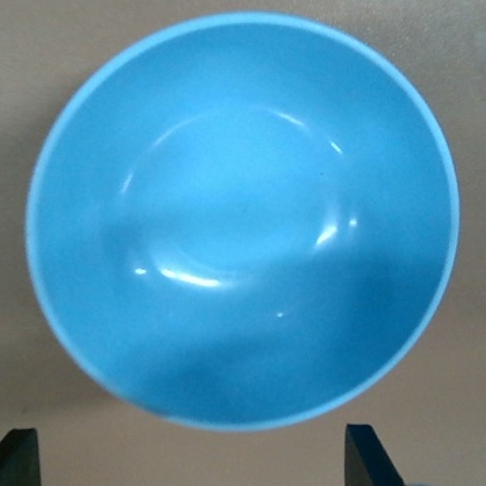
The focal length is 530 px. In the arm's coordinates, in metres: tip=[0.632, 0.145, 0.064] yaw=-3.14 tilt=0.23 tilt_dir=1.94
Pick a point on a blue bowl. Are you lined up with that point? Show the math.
Blue bowl: at (240, 219)
Where the gripper would land: (193, 408)
Error right in the image ~ 0.021 m
Error up in the image ~ 0.055 m
Image right, in the arm's axes = (cos(yaw), sin(yaw)) = (cos(-3.14), sin(-3.14)) = (-1.000, -0.002)
Image up, in the arm's axes = (-sin(yaw), cos(yaw)) = (0.002, -1.000)
Move = error right * image right + error up * image up = 0.021 * (-1.000, -0.002) + 0.055 * (0.002, -1.000) = (-0.021, -0.055) m
New position = tip + move = (0.632, 0.145) + (-0.021, -0.055) = (0.611, 0.090) m
Length of the move = sqrt((-0.021)**2 + (-0.055)**2) = 0.059 m
Lined up (within 0.02 m)? 0.059 >= 0.02, so no
